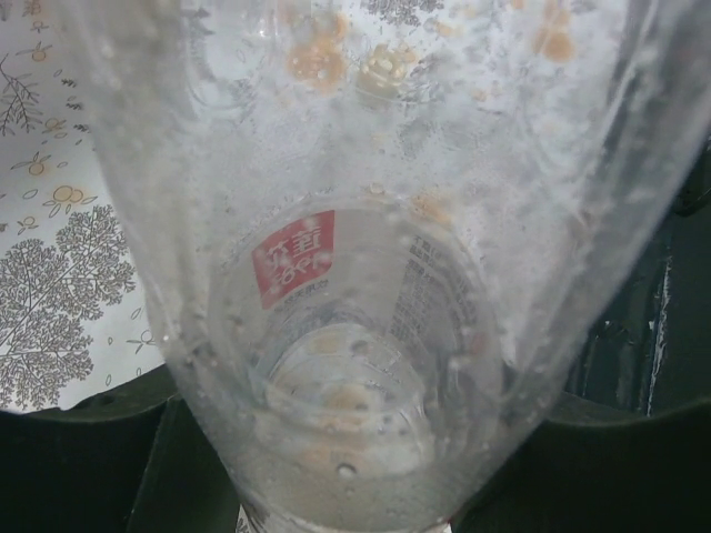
The depth at the spot at pixel (154, 431) is 6.6 cm.
Measured from the camera, the spot at pixel (654, 100) is 34.6 cm away.
The spot at pixel (67, 234) lies at roughly 25.5 cm from the camera.
The spot at pixel (29, 118) appears at a camera distance of 27.5 cm.
Looking at the spot at pixel (72, 121) and the spot at pixel (20, 320), the camera sits closer to the spot at pixel (20, 320).
